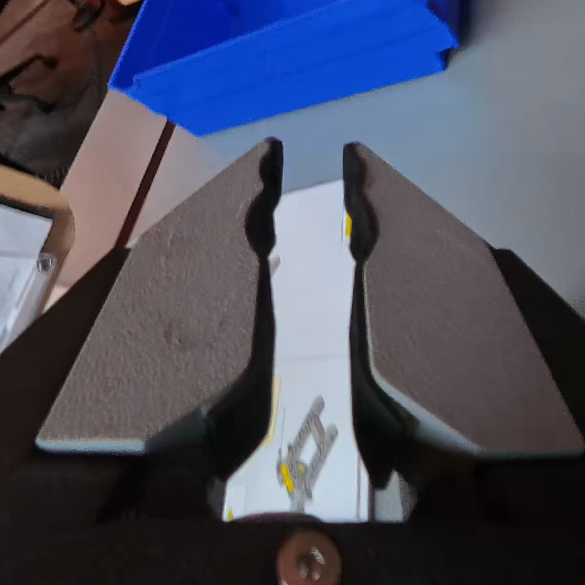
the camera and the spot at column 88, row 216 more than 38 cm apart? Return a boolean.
True
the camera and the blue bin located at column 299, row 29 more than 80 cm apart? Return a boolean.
False
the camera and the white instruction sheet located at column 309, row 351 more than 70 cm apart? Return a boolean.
False
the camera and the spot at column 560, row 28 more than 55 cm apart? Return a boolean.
False
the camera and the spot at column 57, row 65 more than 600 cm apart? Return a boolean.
False
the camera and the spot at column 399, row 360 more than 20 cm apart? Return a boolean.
False
